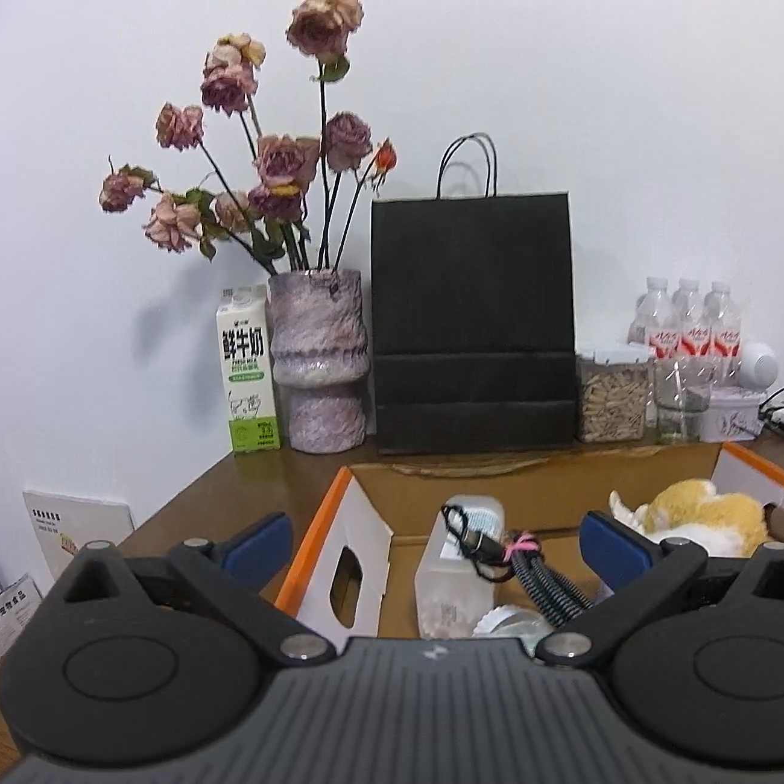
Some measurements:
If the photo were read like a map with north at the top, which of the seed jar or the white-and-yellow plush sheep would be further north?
The seed jar
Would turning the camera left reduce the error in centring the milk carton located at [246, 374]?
Yes
